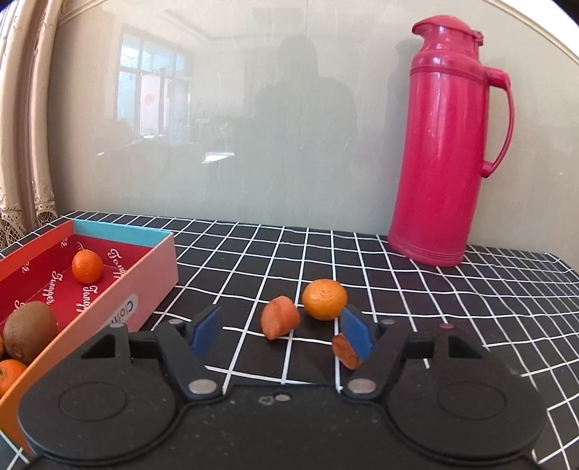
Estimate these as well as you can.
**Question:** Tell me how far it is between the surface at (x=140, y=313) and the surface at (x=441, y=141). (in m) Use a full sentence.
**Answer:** Going straight from the surface at (x=140, y=313) to the surface at (x=441, y=141) covers 0.402 metres.

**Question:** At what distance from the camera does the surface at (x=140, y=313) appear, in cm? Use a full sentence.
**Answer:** Relative to the camera, the surface at (x=140, y=313) sits at a depth of 20.4 centimetres.

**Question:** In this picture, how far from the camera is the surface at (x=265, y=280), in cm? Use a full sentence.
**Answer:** The surface at (x=265, y=280) lies at roughly 30.0 centimetres from the camera.

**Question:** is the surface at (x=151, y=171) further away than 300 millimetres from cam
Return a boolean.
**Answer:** True

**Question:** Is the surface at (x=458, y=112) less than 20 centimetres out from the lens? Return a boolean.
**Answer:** False

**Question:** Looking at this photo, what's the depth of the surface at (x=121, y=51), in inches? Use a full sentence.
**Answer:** Along the camera's viewing axis, the surface at (x=121, y=51) is 15.0 inches out.

